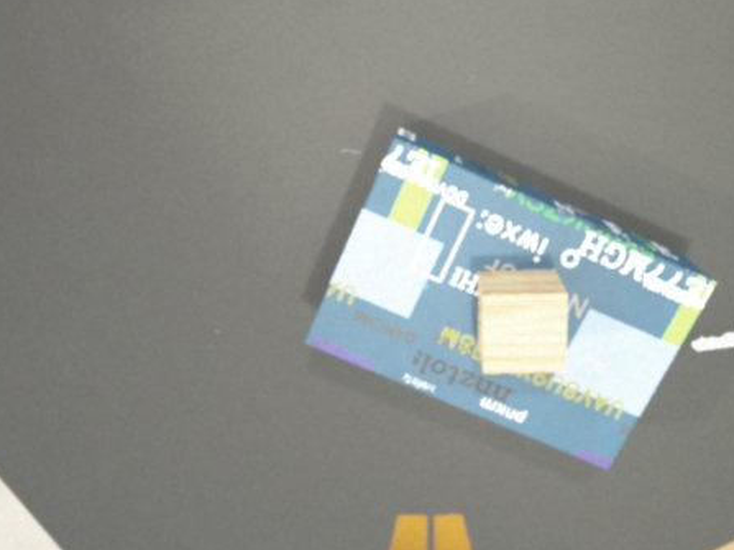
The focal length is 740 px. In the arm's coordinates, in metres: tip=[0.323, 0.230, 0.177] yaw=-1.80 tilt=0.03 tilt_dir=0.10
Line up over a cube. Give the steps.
Cube: pixel (522, 320)
Where the gripper would land: (433, 207)
Offset right in the picture ~ 0.041 m
Offset up in the picture ~ -0.045 m
Picture right, in the arm's axes = (cos(yaw), sin(yaw)) = (cos(-1.80), sin(-1.80)) = (-0.227, -0.974)
Picture up, in the arm's axes = (-sin(yaw), cos(yaw)) = (0.974, -0.227)
Move = offset right * picture right + offset up * picture up = 0.041 * (-0.227, -0.974) + (-0.045) * (0.974, -0.227) = (-0.053, -0.030) m
Target = tip + move = (0.323, 0.230) + (-0.053, -0.030) = (0.270, 0.200) m
Length of the move = sqrt((-0.053)**2 + (-0.030)**2) = 0.061 m
Lined up already (within 0.02 m)? 0.061 >= 0.02, so no
